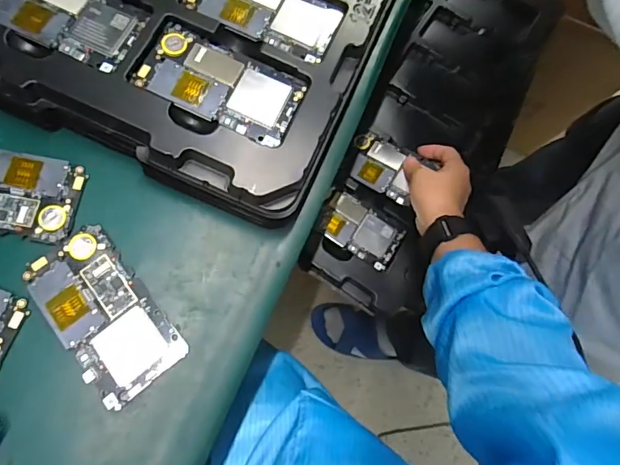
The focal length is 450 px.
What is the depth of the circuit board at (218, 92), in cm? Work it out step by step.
Edge pixels: (147, 54), (292, 120)
Physical span ≈ 12.7 cm
Apparent span = √((292 - 147)² + (120 - 54)²) = 159 px
Distance from the camera = focal length · physical span / apparent span = 450 · 12.7 / 159 = 35.9 cm
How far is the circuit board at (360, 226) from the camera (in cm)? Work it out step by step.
Edge pixels: (328, 204), (398, 247)
Physical span ≈ 10.1 cm
Apparent span = √((398 - 328)² + (247 - 204)²) = 82 px
Distance from the camera = focal length · physical span / apparent span = 450 · 10.1 / 82 = 55.4 cm
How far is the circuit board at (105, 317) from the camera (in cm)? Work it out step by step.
Edge pixels: (49, 253), (148, 387)
Physical span ≈ 12.3 cm
Apparent span = √((148 - 49)² + (387 - 253)²) = 167 px
Distance from the camera = focal length · physical span / apparent span = 450 · 12.3 / 167 = 33.1 cm
